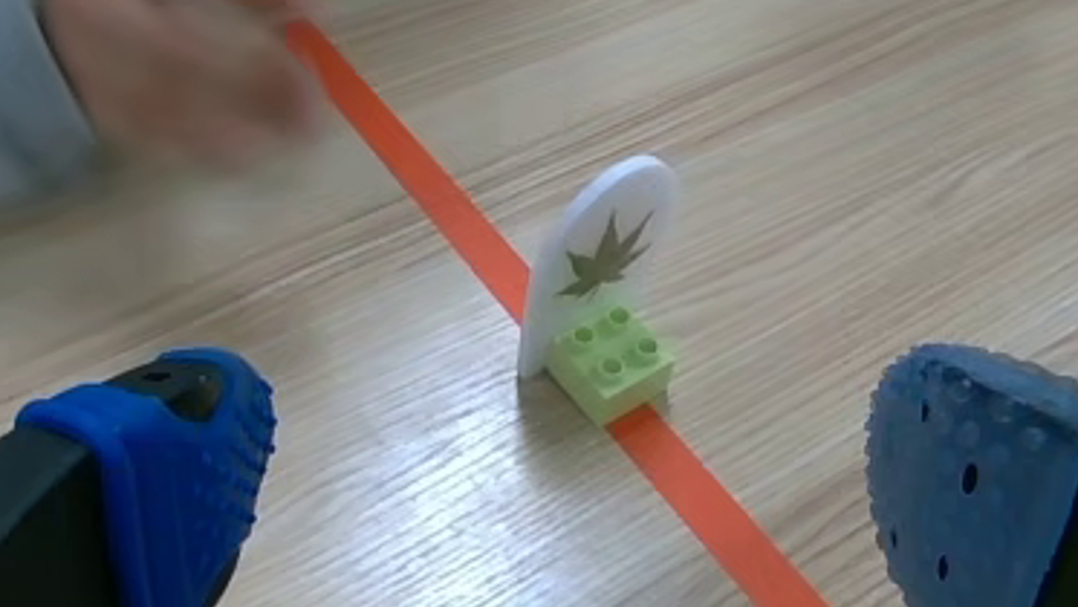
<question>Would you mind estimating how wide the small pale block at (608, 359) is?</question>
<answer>3.5 cm</answer>
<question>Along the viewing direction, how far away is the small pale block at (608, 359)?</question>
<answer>39.5 cm</answer>
